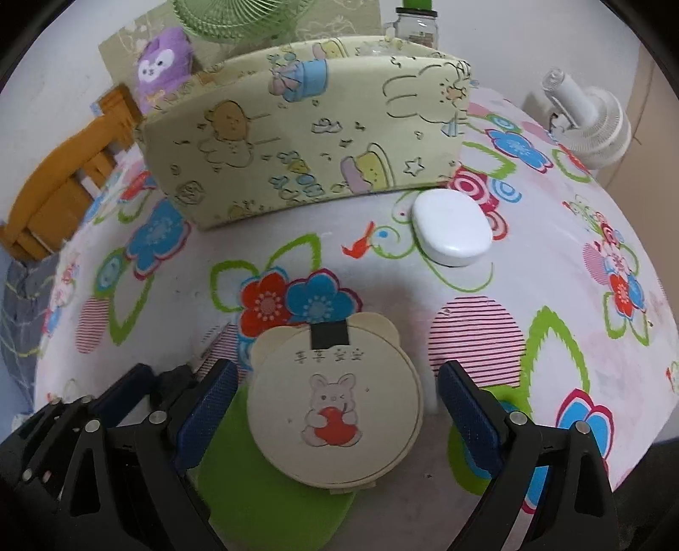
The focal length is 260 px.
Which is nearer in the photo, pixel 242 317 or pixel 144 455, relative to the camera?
pixel 144 455

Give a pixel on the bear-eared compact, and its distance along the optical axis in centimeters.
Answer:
[335,407], 9.7 centimeters

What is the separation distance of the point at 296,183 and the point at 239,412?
0.442ft

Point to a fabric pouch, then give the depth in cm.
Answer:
[306, 140], 12.5 cm

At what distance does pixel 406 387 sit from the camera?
3.88 inches

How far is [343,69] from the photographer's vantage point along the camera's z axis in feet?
0.298

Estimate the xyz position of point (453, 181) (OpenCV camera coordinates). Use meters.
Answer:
(0.091, -0.086, 0.179)

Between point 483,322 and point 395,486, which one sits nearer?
point 395,486

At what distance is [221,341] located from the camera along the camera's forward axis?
0.443ft

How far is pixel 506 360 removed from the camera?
0.372ft

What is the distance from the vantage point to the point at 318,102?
0.347 ft

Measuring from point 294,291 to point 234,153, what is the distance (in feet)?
0.286

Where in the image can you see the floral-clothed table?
(572, 221)

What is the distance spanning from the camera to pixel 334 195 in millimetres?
167

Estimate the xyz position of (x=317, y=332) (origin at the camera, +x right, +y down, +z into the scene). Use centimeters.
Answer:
(-0.9, 1.9, 11.5)

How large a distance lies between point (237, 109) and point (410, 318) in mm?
138

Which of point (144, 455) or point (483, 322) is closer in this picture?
point (144, 455)

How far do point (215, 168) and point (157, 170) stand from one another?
0.127 feet

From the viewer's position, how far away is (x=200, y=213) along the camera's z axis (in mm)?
158

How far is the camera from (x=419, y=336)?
4.97 inches
